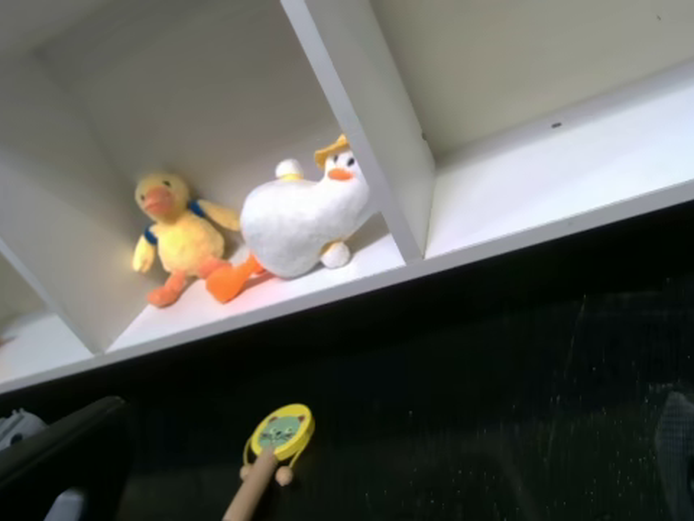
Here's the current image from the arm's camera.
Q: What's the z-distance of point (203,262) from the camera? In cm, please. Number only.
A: 46.5
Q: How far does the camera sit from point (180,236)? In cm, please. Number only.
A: 46.1
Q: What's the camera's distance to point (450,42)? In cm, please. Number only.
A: 41.3
